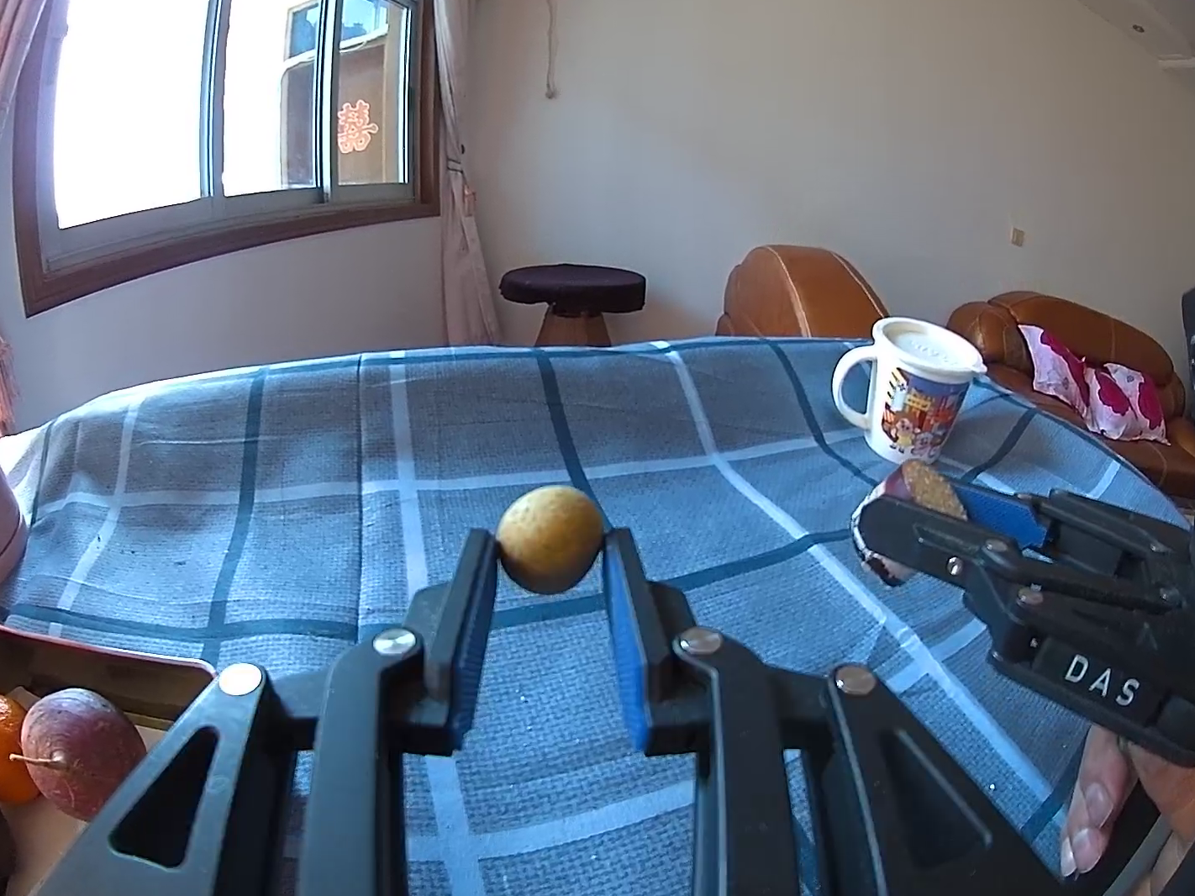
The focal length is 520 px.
With +z pointing forward from the camera, does the mug have the greater z coordinate compared with the small round yellow-brown fruit seen at [551, 535]?
A: no
B: yes
B

If this photo were flipped horizontally, left to right, would the small round yellow-brown fruit seen at [551, 535] be on the left or right side of the mug?
A: left
B: right
B

If you need the shorter item, which of the small round yellow-brown fruit seen at [551, 535] or the mug should you not choose?
A: the mug
B: the small round yellow-brown fruit
A

For someone facing the lens head-on, which arm, right or left, could reach the mug without crossing their body?
A: right
B: left
B

Suppose the robot's fingers can barely span the small round yellow-brown fruit seen at [551, 535]. Would they span the mug?
A: no
B: yes
A

Would the small round yellow-brown fruit seen at [551, 535] lead if the mug and the small round yellow-brown fruit seen at [551, 535] got reeled in toward the camera together?
A: yes
B: no
A

